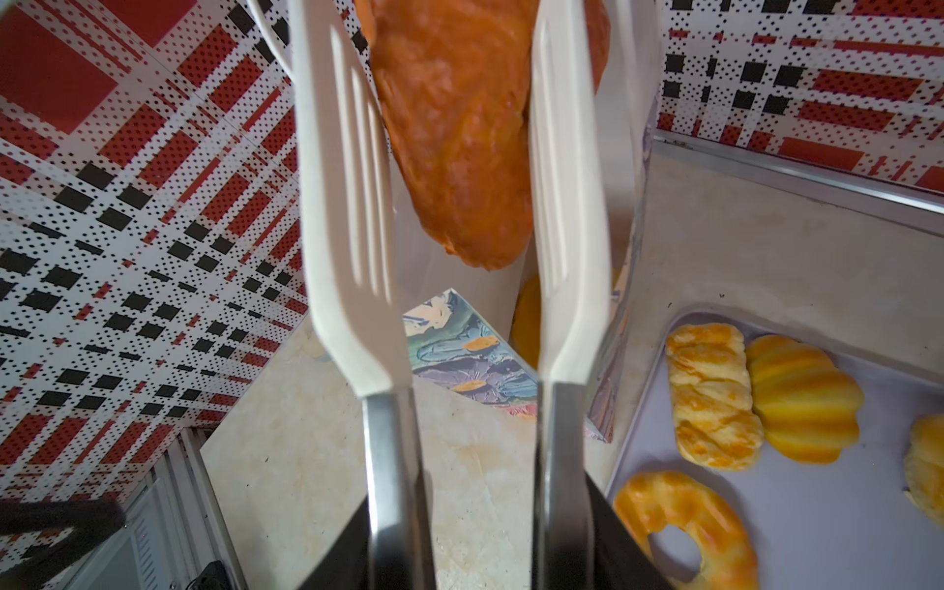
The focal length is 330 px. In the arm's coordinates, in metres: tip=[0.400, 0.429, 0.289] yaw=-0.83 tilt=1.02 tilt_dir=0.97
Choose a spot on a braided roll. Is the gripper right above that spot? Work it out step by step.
Braided roll: at (709, 398)
Where the gripper would land: (474, 476)
Offset right in the picture ~ 0.119 m
Offset up in the picture ~ 0.054 m
Picture right, in the arm's axes = (cos(yaw), sin(yaw)) = (cos(-0.83), sin(-0.83)) = (0.675, -0.738)
Picture up, in the arm's axes = (-sin(yaw), cos(yaw)) = (0.738, 0.675)
Move = offset right * picture right + offset up * picture up = 0.119 * (0.675, -0.738) + 0.054 * (0.738, 0.675) = (0.120, -0.051) m
Target = tip + move = (0.400, 0.429) + (0.120, -0.051) = (0.520, 0.378) m
Distance to move = sqrt(0.120**2 + (-0.051)**2) = 0.130 m
Lined up (within 0.02 m)? 0.130 >= 0.02, so no
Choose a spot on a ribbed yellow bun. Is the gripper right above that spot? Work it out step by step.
Ribbed yellow bun: at (802, 398)
Where the gripper would land: (474, 476)
Offset right in the picture ~ 0.177 m
Offset up in the picture ~ 0.050 m
Picture right, in the arm's axes = (cos(yaw), sin(yaw)) = (cos(-0.83), sin(-0.83)) = (0.675, -0.738)
Picture up, in the arm's axes = (-sin(yaw), cos(yaw)) = (0.738, 0.675)
Move = offset right * picture right + offset up * picture up = 0.177 * (0.675, -0.738) + 0.050 * (0.738, 0.675) = (0.156, -0.097) m
Target = tip + move = (0.400, 0.429) + (0.156, -0.097) = (0.556, 0.332) m
Distance to move = sqrt(0.156**2 + (-0.097)**2) = 0.184 m
Lined up (within 0.02 m)? 0.184 >= 0.02, so no
